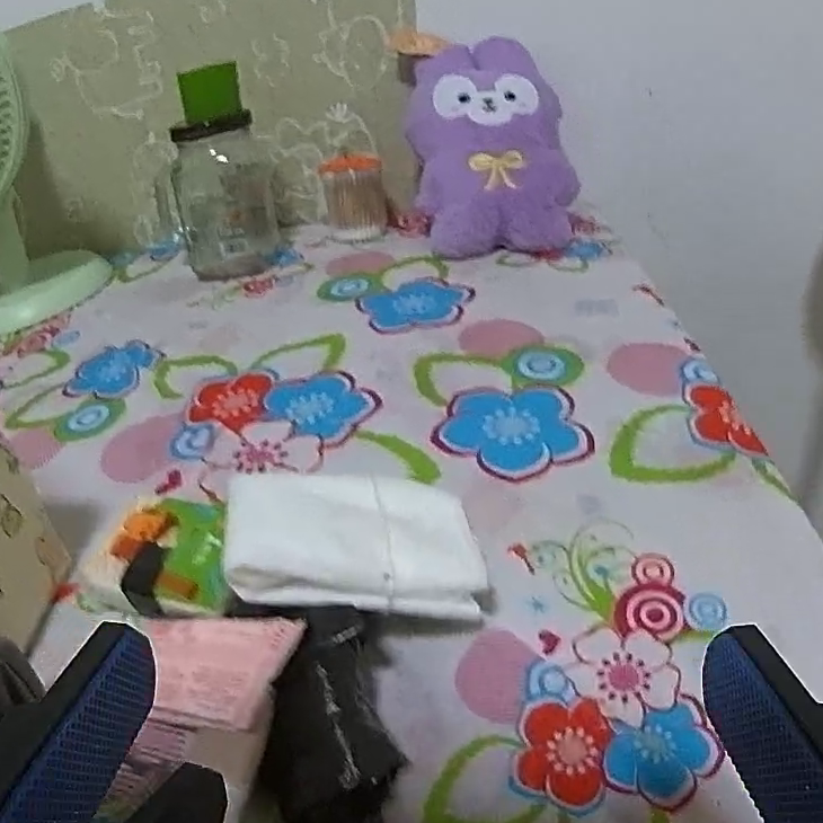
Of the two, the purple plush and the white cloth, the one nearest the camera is the white cloth.
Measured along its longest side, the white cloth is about 8.7 centimetres.
